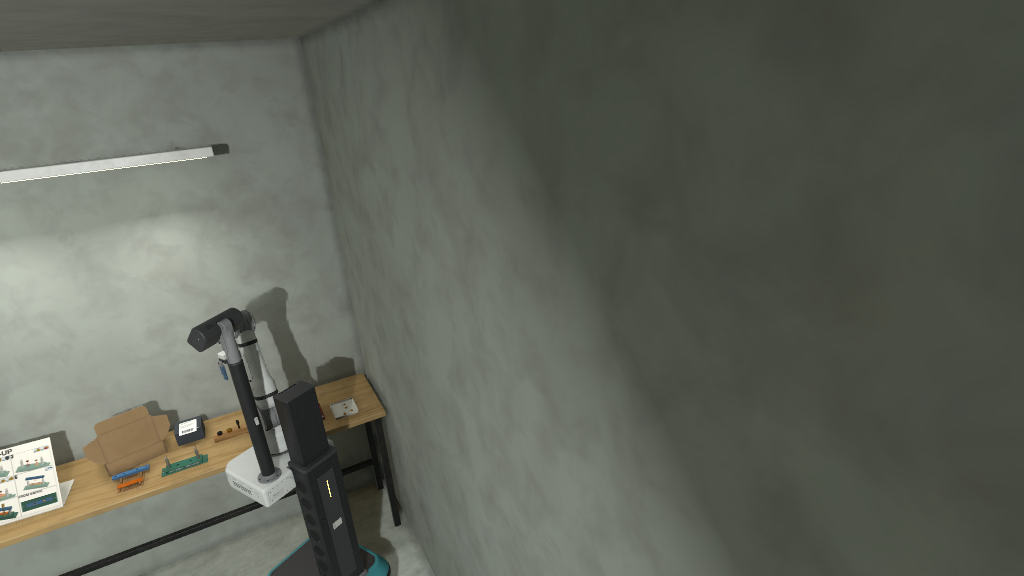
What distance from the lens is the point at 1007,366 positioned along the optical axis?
1.380 feet

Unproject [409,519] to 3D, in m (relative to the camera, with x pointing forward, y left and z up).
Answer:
(3.147, 0.586, -1.323)

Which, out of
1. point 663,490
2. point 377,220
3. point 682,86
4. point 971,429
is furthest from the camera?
point 377,220

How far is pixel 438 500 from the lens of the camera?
2.34 meters

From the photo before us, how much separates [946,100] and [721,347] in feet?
1.14

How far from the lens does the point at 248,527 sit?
126.26 inches

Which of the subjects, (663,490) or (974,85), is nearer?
(974,85)

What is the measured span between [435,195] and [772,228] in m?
1.02

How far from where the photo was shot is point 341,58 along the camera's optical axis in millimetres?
1990

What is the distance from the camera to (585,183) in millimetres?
848

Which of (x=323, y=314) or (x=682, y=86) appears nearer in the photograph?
(x=682, y=86)

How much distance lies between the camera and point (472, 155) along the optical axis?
1.19m

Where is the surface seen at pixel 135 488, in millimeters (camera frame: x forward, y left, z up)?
(2438, 1666, -887)

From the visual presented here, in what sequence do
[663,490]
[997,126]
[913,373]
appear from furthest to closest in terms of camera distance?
[663,490]
[913,373]
[997,126]

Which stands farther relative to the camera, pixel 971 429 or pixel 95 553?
pixel 95 553

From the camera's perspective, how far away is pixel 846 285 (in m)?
0.52

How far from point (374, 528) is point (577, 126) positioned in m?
2.99

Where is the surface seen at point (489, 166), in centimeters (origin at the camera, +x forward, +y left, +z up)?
(113.0, 4.6, 24.9)

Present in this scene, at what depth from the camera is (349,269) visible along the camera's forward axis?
2.91m

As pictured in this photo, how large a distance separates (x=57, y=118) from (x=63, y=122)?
2.3 centimetres

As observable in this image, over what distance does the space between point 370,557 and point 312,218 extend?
170.7 centimetres

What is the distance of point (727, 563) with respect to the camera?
0.77 metres

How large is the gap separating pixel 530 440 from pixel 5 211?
95.77 inches
